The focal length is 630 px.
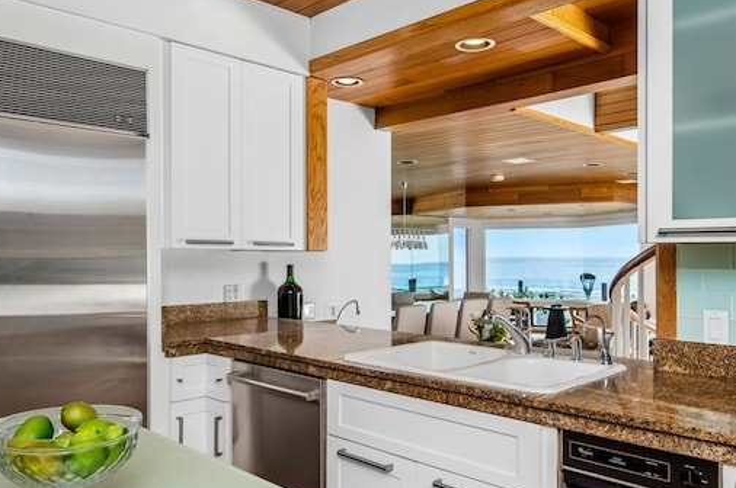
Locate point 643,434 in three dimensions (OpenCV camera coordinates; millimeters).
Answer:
(632, 440, 1465)

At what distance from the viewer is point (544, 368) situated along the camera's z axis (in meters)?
2.23

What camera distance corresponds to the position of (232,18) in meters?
2.85

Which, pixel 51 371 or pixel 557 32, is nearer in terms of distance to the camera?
pixel 51 371

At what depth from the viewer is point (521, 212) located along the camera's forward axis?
1044 centimetres

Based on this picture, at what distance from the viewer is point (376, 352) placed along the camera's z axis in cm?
234

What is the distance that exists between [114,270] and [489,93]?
2169 millimetres

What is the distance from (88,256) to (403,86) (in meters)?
1.94

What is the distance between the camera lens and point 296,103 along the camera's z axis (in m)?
3.13

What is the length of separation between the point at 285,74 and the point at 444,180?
15.8ft

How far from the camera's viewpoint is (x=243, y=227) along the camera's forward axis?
2.89 meters

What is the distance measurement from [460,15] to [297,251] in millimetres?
1497

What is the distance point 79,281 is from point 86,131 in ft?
1.82

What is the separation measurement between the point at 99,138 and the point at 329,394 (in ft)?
4.18

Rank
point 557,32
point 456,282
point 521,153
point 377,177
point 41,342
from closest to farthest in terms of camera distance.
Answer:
point 41,342 → point 557,32 → point 377,177 → point 521,153 → point 456,282

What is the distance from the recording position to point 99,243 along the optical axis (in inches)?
91.3

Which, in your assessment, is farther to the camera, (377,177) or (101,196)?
(377,177)

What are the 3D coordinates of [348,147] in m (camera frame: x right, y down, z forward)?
(-0.12, -0.59, 3.85)

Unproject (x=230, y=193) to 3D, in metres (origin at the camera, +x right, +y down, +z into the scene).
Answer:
(-0.62, -0.23, 2.84)

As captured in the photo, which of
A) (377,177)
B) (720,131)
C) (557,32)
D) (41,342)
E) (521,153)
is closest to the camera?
(720,131)

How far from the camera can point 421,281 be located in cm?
1142

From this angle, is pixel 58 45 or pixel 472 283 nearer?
pixel 58 45

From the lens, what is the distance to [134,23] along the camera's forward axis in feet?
8.27
